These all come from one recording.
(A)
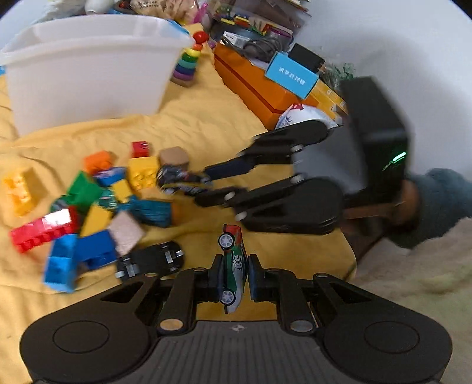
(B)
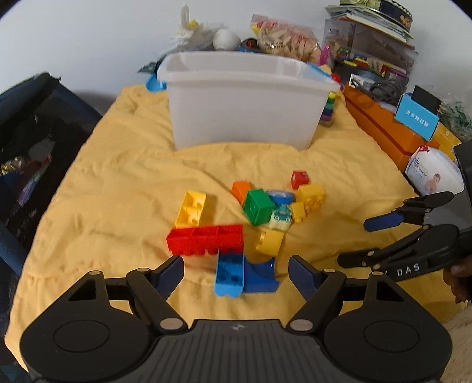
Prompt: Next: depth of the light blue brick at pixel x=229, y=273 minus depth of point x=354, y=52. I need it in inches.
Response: -12.2 inches

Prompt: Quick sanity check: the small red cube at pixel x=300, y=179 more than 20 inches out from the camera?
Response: No

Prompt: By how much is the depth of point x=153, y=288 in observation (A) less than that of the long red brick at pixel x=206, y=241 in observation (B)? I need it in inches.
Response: 4.3 inches

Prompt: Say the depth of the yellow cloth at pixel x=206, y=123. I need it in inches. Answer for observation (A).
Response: 13.3 inches

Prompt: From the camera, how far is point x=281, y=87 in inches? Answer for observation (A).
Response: 14.8 inches

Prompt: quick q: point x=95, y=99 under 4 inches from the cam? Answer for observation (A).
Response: No

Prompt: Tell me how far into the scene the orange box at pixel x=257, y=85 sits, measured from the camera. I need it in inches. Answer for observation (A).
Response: 16.5 inches

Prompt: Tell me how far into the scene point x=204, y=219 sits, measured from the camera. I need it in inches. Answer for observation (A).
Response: 9.4 inches

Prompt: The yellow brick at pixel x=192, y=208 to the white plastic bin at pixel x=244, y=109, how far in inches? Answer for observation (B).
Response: 6.4 inches

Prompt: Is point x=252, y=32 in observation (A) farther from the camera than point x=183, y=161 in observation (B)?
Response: Yes

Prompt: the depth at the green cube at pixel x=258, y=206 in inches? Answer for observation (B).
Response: 9.1 inches

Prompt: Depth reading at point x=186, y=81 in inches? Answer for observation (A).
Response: 16.0 inches

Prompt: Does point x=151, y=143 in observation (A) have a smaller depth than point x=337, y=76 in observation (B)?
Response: Yes

